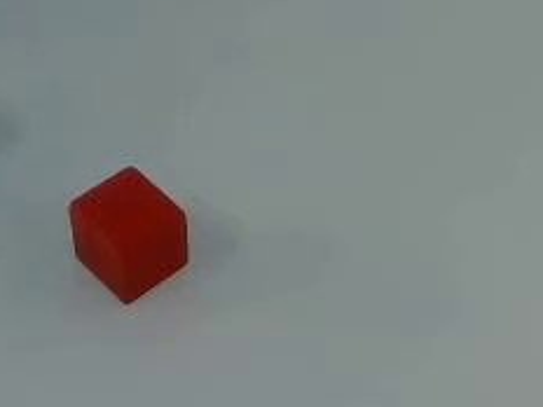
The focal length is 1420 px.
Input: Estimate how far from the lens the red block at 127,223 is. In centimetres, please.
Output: 47.6 centimetres
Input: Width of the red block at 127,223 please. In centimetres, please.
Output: 4.0 centimetres
